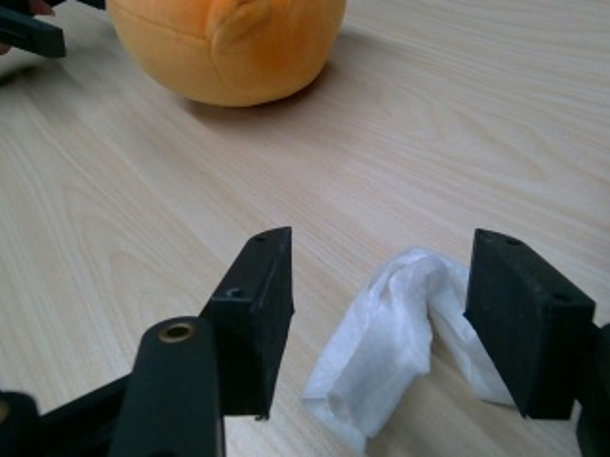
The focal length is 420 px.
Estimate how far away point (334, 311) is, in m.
0.173
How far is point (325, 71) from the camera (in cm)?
28.9
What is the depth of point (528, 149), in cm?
20.8
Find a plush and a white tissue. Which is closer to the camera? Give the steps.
Plush: at (235, 52), depth ~ 21.1 cm
White tissue: at (376, 357), depth ~ 13.9 cm
Compare the depths: 13.9 < 21.1
Closer to the camera: white tissue
